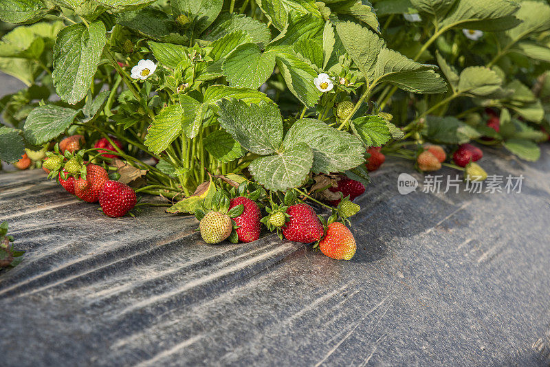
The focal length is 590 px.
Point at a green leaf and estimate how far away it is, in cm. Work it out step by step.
Position in the image: (77, 59)
Edge pixels: (65, 101), (90, 23)
Size in the image = sqrt((90 - 65)**2 + (101 - 23)**2) = 82 px
Physical size ~ 6.5 cm
Distance from the camera = focal length * physical size / size in the image = 590 * 6.5 / 82 = 46.8 cm
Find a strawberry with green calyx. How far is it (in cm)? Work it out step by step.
Position in the image: (218, 218)
Edge pixels: (217, 242), (219, 190)
Size in the image = sqrt((219 - 217)**2 + (242 - 190)**2) = 52 px
Physical size ~ 4.3 cm
Distance from the camera = focal length * physical size / size in the image = 590 * 4.3 / 52 = 48.8 cm
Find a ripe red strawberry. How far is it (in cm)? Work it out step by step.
Position in the image: (247, 219)
Edge pixels: (242, 196), (251, 241)
Size in the image = sqrt((251 - 242)**2 + (241 - 196)**2) = 46 px
Physical size ~ 3.8 cm
Distance from the camera = focal length * physical size / size in the image = 590 * 3.8 / 46 = 48.7 cm
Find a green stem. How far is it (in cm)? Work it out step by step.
Position in the image: (312, 198)
Edge pixels: (293, 189), (332, 209)
Size in the image = sqrt((332 - 293)**2 + (209 - 189)**2) = 44 px
Physical size ~ 3.7 cm
Distance from the camera = focal length * physical size / size in the image = 590 * 3.7 / 44 = 49.6 cm
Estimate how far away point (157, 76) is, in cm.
48.0
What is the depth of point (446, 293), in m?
0.517
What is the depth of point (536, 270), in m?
0.622
